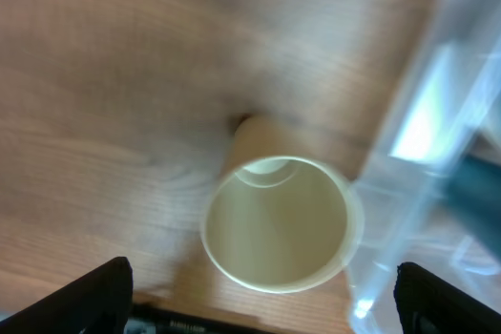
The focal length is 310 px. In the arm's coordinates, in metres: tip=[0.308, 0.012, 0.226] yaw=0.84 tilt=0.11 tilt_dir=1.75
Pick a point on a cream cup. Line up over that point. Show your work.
Cream cup: pixel (279, 224)
Where the gripper would land: (251, 111)
Offset right in the picture ≈ 0.021 m
Offset up in the picture ≈ -0.074 m
Picture right, in the arm's axes = (cos(yaw), sin(yaw)) = (cos(0.84), sin(0.84)) = (0.667, 0.745)
Picture up, in the arm's axes = (-sin(yaw), cos(yaw)) = (-0.745, 0.667)
Move = offset right × picture right + offset up × picture up = 0.021 × (0.667, 0.745) + (-0.074) × (-0.745, 0.667) = (0.069, -0.034) m
Target = tip + move = (0.308, 0.012) + (0.069, -0.034) = (0.377, -0.022) m
Distance to move = √(0.069² + (-0.034)²) = 0.077 m
Lined up before the move (within 0.02 m)? 0.077 ≥ 0.02, so no
